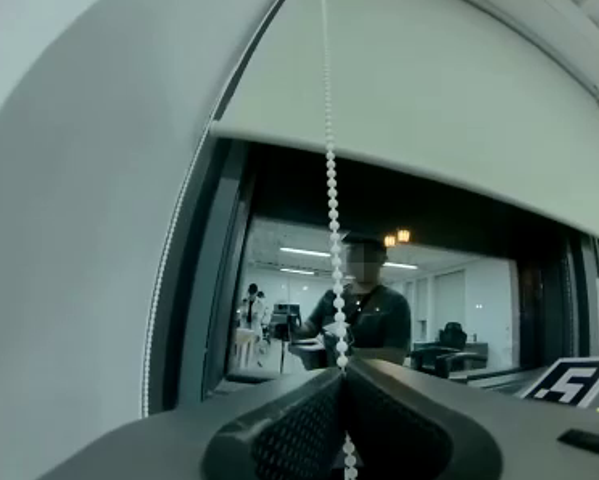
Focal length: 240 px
Q: Please identify which of the spot at (437,171) and the spot at (538,136) is nearest the camera.
A: the spot at (437,171)
Q: Distance of the roller blind located at (433,115) from the lens?
A: 0.353 m
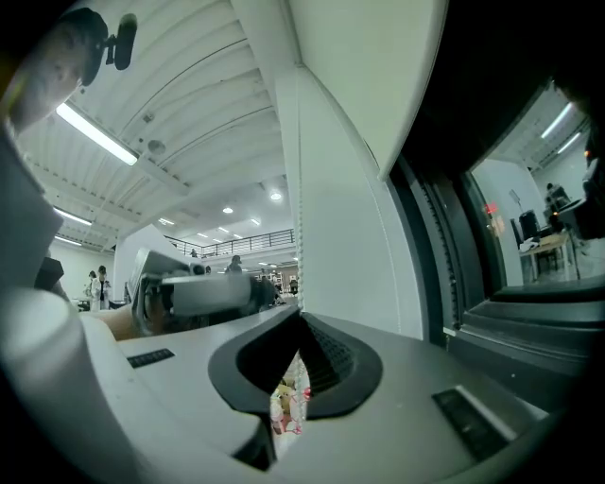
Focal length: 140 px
Q: Please identify which of the spot at (367,276) and the spot at (172,208) is nearest the camera.
A: the spot at (367,276)
Q: Distance of the spot at (319,221) from the lens?
A: 0.310 m
